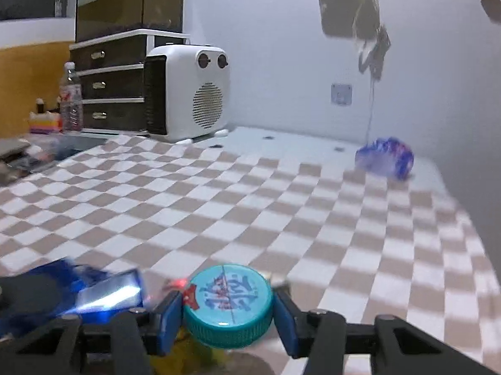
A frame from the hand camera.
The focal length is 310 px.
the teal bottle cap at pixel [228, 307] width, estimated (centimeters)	3.6
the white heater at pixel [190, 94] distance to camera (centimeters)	64.5
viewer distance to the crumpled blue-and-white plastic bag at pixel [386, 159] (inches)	19.4
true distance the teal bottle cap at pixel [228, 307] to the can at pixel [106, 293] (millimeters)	94
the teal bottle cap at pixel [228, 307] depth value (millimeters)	123
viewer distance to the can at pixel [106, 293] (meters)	0.178
